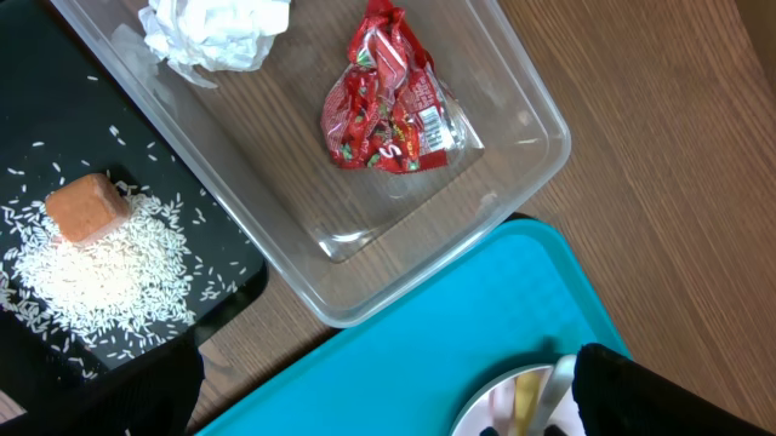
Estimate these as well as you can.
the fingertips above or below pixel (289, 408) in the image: Above.
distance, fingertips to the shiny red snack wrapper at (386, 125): 21.8 centimeters.
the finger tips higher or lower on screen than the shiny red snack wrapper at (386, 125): Lower.
